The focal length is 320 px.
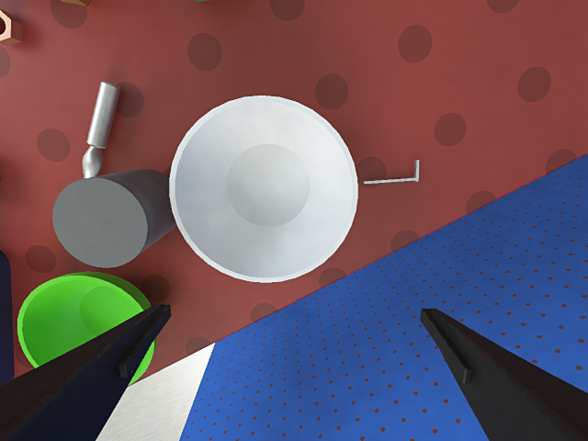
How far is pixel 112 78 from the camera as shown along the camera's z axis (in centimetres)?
19.9

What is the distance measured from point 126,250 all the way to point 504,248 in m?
0.825

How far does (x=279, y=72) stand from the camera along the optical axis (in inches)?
7.85

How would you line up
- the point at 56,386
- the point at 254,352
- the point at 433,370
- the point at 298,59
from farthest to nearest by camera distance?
1. the point at 254,352
2. the point at 433,370
3. the point at 298,59
4. the point at 56,386

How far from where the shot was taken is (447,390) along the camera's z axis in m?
0.506

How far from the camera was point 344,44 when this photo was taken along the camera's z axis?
7.73 inches

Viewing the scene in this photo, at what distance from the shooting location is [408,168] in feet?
0.706

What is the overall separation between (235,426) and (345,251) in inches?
24.69

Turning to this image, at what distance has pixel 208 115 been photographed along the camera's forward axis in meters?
0.166

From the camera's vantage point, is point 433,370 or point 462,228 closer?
point 433,370

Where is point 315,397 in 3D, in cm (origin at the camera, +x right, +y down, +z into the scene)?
(4.3, 35.1, 63.3)

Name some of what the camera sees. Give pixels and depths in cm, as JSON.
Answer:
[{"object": "cylinder", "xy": [113, 216], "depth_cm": 16.2}, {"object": "bowl", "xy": [263, 188], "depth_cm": 21.3}, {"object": "nut", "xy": [11, 29], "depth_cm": 18.4}, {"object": "hex key", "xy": [397, 179], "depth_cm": 21.4}]

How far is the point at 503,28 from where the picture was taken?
7.70 inches

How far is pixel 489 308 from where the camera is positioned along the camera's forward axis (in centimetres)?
61.3

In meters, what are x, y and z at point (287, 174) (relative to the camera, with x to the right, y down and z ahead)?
(-0.005, -0.031, 0.211)

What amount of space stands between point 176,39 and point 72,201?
0.113 m

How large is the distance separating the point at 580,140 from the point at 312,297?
0.865 meters

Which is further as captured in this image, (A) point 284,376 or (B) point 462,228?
(B) point 462,228
